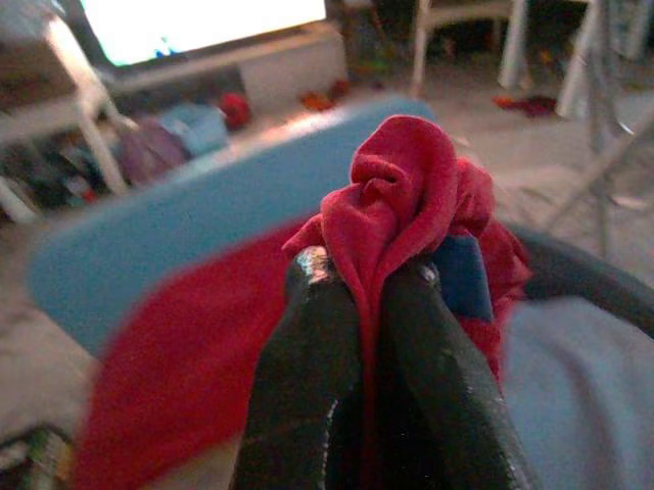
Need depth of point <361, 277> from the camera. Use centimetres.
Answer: It's roughly 7.2 cm from the lens.
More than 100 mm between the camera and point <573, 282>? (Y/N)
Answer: Y.
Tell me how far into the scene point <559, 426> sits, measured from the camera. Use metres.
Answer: Roughly 0.196 m from the viewpoint.
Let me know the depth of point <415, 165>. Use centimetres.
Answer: Close to 9.2 cm.
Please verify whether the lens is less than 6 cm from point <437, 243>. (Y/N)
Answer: N.
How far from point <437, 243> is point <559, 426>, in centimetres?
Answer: About 16.8 cm, straight-line.
